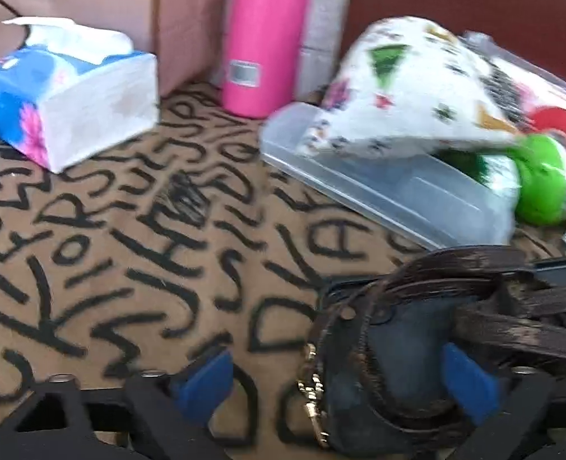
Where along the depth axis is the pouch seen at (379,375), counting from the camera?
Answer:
12.8 cm
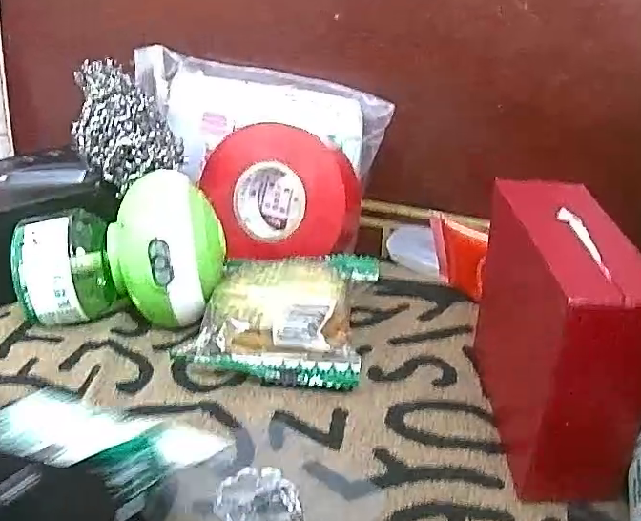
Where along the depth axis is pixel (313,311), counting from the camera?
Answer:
24.5 cm
